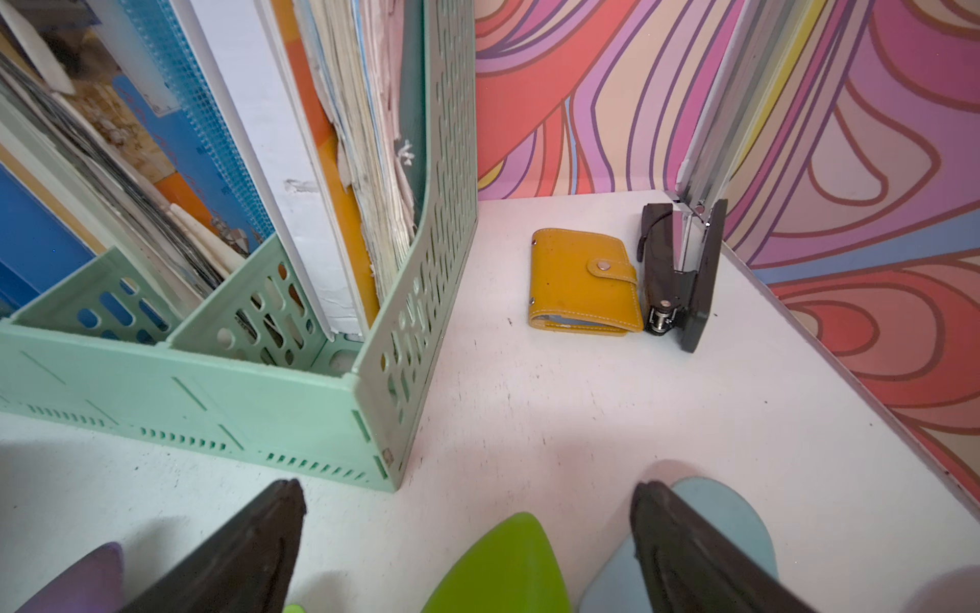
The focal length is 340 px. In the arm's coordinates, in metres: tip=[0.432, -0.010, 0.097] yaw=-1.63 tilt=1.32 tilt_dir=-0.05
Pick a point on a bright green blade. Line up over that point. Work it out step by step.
Bright green blade: pixel (499, 567)
Spot straight below the gripper: (477, 583)
Error right in the picture ≈ 0.010 m
Error up in the picture ≈ 0.006 m
Picture right, in the arm's axes = (cos(yaw), sin(yaw)) = (cos(-1.63), sin(-1.63)) = (-0.059, -0.998)
Picture up, in the arm's axes = (-sin(yaw), cos(yaw)) = (0.998, -0.059)
Move = error right × picture right + error up × picture up = 0.010 × (-0.059, -0.998) + 0.006 × (0.998, -0.059) = (0.005, -0.010) m
Goal = tip + move = (0.432, -0.010) + (0.005, -0.010) = (0.437, -0.020) m
Length of the move = √(0.005² + (-0.010)²) = 0.011 m
Lined up to begin with (within 0.02 m)? 0.011 < 0.02, so yes
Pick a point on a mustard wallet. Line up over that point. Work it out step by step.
Mustard wallet: pixel (583, 282)
Spot straight below the gripper: (477, 583)
Error right in the picture ≈ 0.087 m
Error up in the picture ≈ 0.187 m
Picture right, in the arm's axes = (cos(yaw), sin(yaw)) = (cos(-1.63), sin(-1.63)) = (-0.059, -0.998)
Picture up, in the arm's axes = (-sin(yaw), cos(yaw)) = (0.998, -0.059)
Move = error right × picture right + error up × picture up = 0.087 × (-0.059, -0.998) + 0.187 × (0.998, -0.059) = (0.181, -0.098) m
Goal = tip + move = (0.432, -0.010) + (0.181, -0.098) = (0.613, -0.108) m
Length of the move = √(0.181² + (-0.098)²) = 0.206 m
Lined up to begin with (within 0.02 m)? 0.206 ≥ 0.02, so no
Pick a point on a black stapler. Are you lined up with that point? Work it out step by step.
Black stapler: pixel (679, 276)
Spot straight below the gripper: (477, 583)
Error right in the picture ≈ 0.162 m
Error up in the picture ≈ 0.186 m
Picture right, in the arm's axes = (cos(yaw), sin(yaw)) = (cos(-1.63), sin(-1.63)) = (-0.059, -0.998)
Picture up, in the arm's axes = (-sin(yaw), cos(yaw)) = (0.998, -0.059)
Move = error right × picture right + error up × picture up = 0.162 × (-0.059, -0.998) + 0.186 × (0.998, -0.059) = (0.176, -0.173) m
Goal = tip + move = (0.432, -0.010) + (0.176, -0.173) = (0.608, -0.183) m
Length of the move = √(0.176² + (-0.173)²) = 0.247 m
Lined up (within 0.02 m)? 0.247 ≥ 0.02, so no
